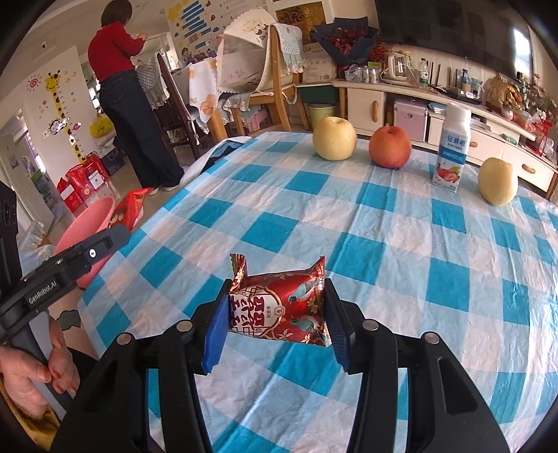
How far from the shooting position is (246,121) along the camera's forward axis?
5.213 feet

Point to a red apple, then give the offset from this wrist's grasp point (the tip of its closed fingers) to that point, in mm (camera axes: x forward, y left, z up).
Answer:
(389, 146), offset (164, -172, 171)

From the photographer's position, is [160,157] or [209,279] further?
[160,157]

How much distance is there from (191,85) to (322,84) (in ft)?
2.854

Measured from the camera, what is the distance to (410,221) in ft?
0.780

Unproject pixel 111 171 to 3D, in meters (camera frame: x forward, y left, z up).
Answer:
(2.270, 2.404, 0.839)

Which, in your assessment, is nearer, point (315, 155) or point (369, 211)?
point (369, 211)

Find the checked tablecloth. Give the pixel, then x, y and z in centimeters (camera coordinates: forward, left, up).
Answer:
[401,244], at (21.8, -13.8, -1.5)

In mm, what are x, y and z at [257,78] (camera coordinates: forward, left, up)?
(1172, 153, 1026)

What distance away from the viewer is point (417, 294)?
172 millimetres

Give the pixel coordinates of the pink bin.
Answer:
(87, 227)

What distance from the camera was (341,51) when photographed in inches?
38.63

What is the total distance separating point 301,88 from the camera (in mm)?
1347

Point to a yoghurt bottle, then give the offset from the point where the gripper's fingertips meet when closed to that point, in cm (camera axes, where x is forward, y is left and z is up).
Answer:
[452,148], offset (9.2, -24.8, 15.6)

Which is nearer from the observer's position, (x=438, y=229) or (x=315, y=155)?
(x=438, y=229)

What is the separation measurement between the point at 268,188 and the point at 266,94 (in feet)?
4.000

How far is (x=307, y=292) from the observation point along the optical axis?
10.3cm

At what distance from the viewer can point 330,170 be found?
347mm

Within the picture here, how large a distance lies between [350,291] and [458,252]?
14.7 cm

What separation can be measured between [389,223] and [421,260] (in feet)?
0.211

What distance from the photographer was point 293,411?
0.407 ft
